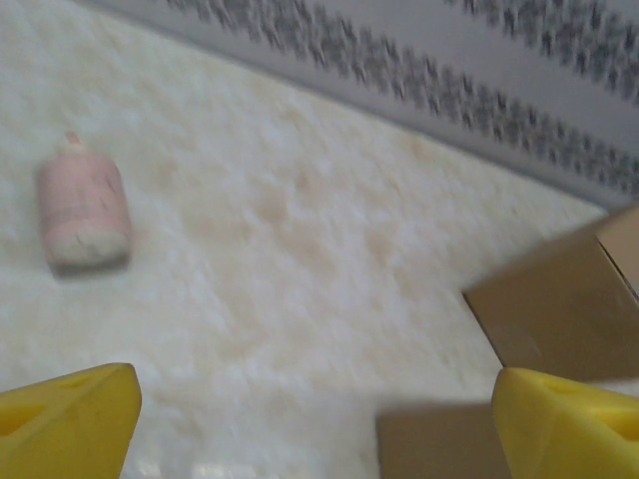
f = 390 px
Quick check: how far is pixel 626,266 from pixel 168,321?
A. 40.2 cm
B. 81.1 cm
A
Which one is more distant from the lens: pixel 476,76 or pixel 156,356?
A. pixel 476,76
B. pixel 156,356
A
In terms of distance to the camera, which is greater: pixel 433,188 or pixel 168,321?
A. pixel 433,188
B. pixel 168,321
A
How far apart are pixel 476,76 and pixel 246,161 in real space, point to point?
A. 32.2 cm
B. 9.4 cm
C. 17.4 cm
A
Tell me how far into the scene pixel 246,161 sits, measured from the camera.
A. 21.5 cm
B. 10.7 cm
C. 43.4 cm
C
